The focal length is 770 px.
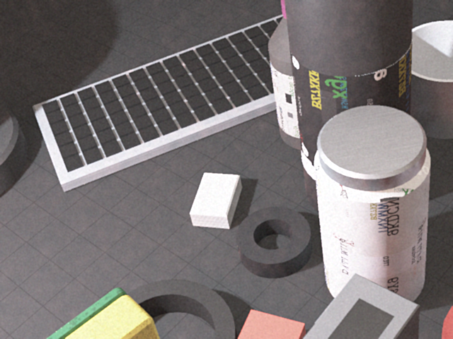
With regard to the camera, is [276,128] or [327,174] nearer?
[327,174]

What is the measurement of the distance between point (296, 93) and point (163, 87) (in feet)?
0.765

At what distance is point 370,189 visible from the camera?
47.4 cm

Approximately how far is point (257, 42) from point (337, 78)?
29.0cm

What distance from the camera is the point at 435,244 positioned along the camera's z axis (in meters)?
0.607

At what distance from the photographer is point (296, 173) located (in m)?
0.686

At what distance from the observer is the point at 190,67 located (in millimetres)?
793

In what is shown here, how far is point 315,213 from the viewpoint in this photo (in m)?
0.649

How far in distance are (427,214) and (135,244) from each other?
25.4 centimetres

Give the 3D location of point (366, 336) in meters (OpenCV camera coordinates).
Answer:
(0.066, 0.079, 0.361)

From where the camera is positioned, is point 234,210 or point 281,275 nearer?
point 281,275

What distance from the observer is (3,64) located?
2.886 feet

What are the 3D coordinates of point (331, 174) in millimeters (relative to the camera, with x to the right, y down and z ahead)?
(66, 3, 484)

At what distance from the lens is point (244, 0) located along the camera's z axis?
0.900 metres

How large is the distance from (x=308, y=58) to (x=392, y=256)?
14.7cm

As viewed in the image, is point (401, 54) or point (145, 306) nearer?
point (401, 54)

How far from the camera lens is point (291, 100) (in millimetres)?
667
